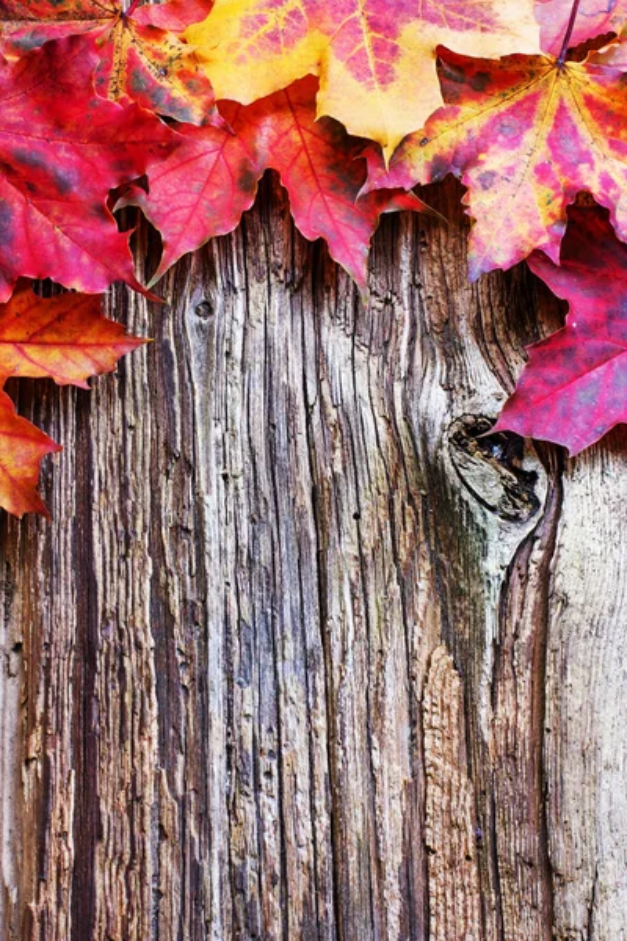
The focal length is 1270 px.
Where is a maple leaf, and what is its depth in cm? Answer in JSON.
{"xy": [242, 162], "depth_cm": 41.0}
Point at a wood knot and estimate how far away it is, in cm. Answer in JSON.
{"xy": [492, 468], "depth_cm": 41.2}
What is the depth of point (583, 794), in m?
0.41
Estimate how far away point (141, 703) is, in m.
0.41
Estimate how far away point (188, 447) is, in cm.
42.3
